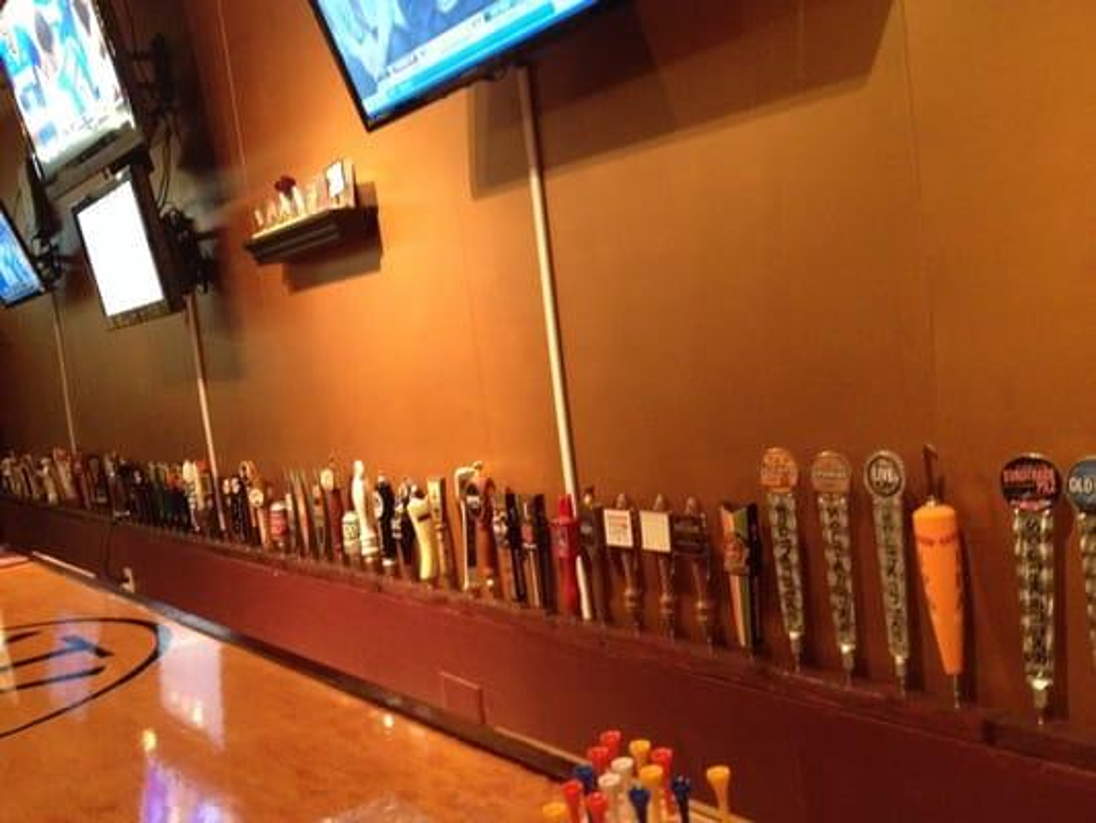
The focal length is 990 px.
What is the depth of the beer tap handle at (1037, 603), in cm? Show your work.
Edge pixels: (1039, 454), (1039, 720)
Real span ≈ 26.7 cm
Apparent span = 720 - 454 = 266 px
Depth = focal length · real span / apparent span = 990 · 26.7 / 266 = 99.4 cm
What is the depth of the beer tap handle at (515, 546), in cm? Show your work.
Edge pixels: (510, 490), (520, 604)
Real span ≈ 19.1 cm
Apparent span = √((520 - 510)² + (604 - 490)²) = 114 px
Depth = focal length · real span / apparent span = 990 · 19.1 / 114 = 165.9 cm
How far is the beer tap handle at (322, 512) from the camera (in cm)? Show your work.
Edge pixels: (317, 476), (327, 559)
Real span ≈ 18.7 cm
Apparent span = √((327 - 317)² + (559 - 476)²) = 84 px
Depth = focal length · real span / apparent span = 990 · 18.7 / 84 = 220.4 cm
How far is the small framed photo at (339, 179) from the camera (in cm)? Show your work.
Edge pixels: (338, 160), (341, 205)
Real span ≈ 8.7 cm
Apparent span = √((341 - 338)² + (205 - 160)²) = 45 px
Depth = focal length · real span / apparent span = 990 · 8.7 / 45 = 191.4 cm
